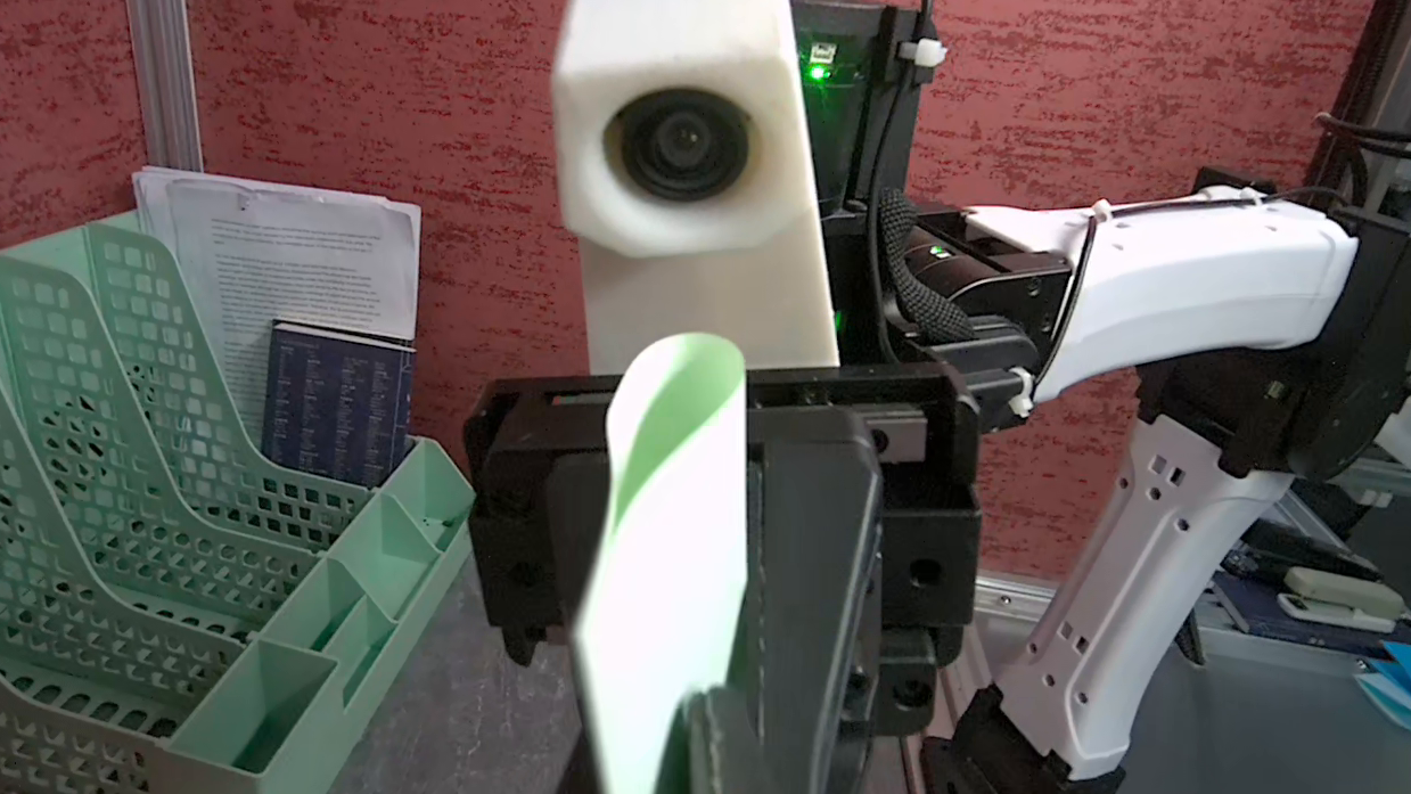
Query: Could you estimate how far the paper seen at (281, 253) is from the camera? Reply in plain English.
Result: In this image, the depth of the paper seen at (281, 253) is roughly 69.3 cm.
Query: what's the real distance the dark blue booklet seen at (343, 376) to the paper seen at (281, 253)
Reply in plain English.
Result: The segment joining the dark blue booklet seen at (343, 376) and the paper seen at (281, 253) has a length of 11.8 cm.
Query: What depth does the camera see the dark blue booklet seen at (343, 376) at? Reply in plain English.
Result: Along the camera's viewing axis, the dark blue booklet seen at (343, 376) is 69.7 cm out.
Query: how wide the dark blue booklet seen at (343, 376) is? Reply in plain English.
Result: The real-world width of the dark blue booklet seen at (343, 376) is close to 13.1 cm.
